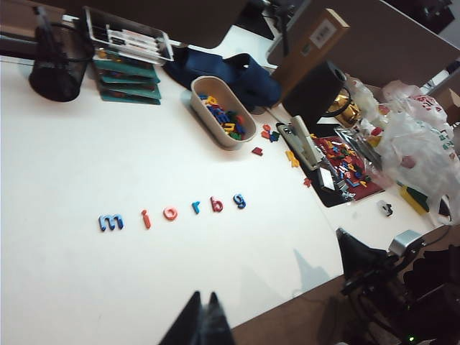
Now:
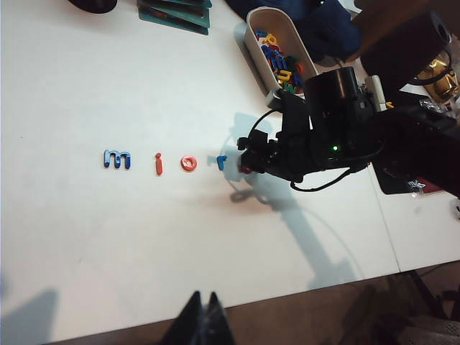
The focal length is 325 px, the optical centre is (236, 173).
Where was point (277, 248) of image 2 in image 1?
[257, 270]
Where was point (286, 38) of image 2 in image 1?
[223, 97]
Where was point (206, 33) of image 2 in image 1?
[159, 103]
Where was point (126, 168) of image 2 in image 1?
[120, 228]
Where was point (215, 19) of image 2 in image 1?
[164, 91]
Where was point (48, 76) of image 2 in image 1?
[36, 162]
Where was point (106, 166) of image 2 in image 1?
[103, 230]
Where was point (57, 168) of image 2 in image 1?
[62, 240]
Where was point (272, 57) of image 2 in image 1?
[216, 114]
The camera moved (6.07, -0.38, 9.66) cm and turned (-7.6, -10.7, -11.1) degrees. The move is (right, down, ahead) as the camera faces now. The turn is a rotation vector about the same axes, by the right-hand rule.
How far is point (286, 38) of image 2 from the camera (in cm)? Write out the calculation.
In image 1: (223, 97)
Lens distortion: small
Corrected for the turn = (223, 97) rotated by (7.6, 10.7, 11.1) degrees = (305, 53)
Shift in x = 305 - 286 = 19 px
Pixels from centre = 305 - 236 = 69 px
Depth = (focal length * move right - pixels from centre * move ahead) / shift = (325 * 6.07 - 69 * 9.66) / 19 = (1972.75 - 666.54) / 19 = 1306.21 / 19 = 68.7 cm
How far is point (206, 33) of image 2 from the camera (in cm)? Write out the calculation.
In image 1: (159, 103)
Lens distortion: small
Corrected for the turn = (159, 103) rotated by (7.6, 10.7, 11.1) degrees = (238, 51)
Shift in x = 238 - 206 = 32 px
Pixels from centre = 238 - 236 = 2 px
Depth = (focal length * move right - pixels from centre * move ahead) / shift = (325 * 6.07 - 2 * 9.66) / 32 = (1972.75 - 19.32) / 32 = 1953.43 / 32 = 61.0 cm
